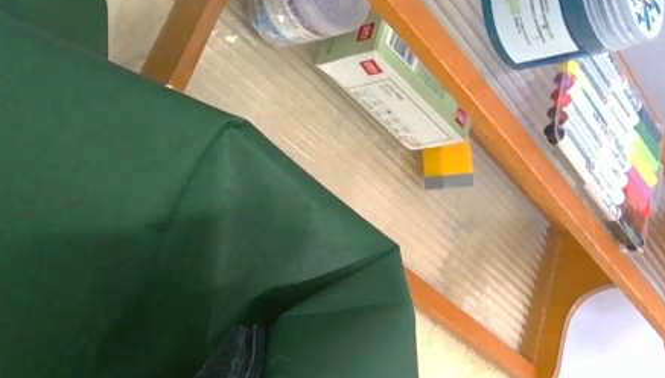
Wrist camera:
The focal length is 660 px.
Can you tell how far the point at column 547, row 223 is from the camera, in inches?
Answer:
Roughly 28.5 in from the viewpoint.
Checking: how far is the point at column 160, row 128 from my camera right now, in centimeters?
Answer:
14.6 cm from the camera.
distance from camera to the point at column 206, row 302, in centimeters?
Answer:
14.6 cm or so.
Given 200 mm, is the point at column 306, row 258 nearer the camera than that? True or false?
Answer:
true
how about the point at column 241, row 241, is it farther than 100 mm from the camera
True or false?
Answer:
true
